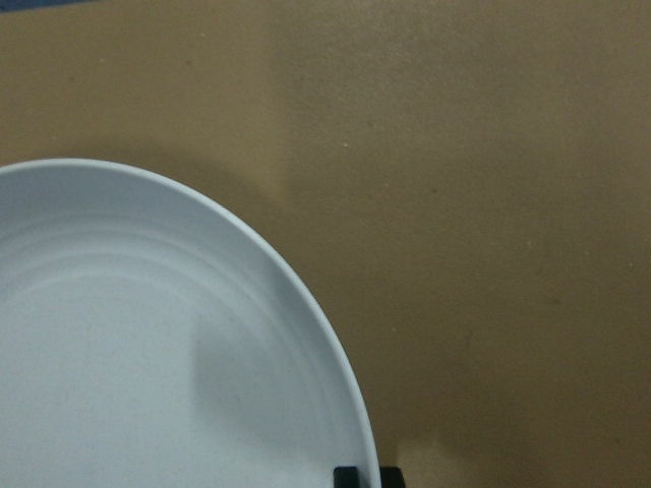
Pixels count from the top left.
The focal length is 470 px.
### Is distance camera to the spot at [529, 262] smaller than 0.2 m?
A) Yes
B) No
A

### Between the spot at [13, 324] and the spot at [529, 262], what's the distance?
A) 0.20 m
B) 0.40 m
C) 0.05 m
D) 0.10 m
A

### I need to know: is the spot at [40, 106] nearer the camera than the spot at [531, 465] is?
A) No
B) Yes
A

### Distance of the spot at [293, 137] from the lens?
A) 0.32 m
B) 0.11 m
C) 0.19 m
C

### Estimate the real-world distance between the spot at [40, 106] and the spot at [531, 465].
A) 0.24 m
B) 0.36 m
A

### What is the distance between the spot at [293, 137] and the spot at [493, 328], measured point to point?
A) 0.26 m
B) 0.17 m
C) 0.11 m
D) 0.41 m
C

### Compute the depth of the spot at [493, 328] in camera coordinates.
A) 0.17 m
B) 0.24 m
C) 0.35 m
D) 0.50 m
A

